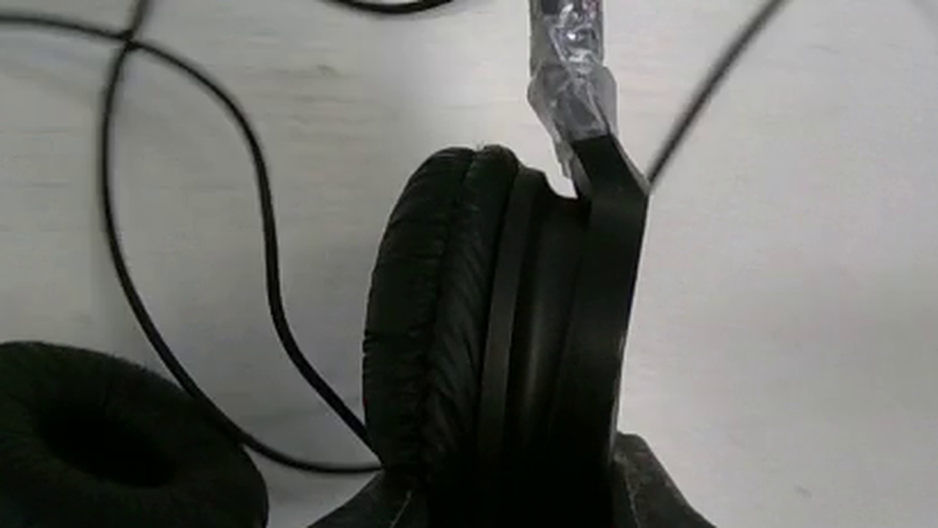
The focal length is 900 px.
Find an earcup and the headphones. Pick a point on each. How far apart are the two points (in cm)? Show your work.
Earcup: at (436, 251), depth: about 12.1 cm
Headphones: at (35, 467), depth: about 14.3 cm
Offset across the image: about 7.5 cm
Depth offset = 14.3 - 12.1 = 2.2 cm
Straight-line distance = sqrt(offset across the image^2 + depth offset^2) = sqrt(7.5^2 + 2.2^2) = 7.8 cm
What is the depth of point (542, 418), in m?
0.121
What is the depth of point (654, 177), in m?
0.232
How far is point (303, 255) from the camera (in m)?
0.210
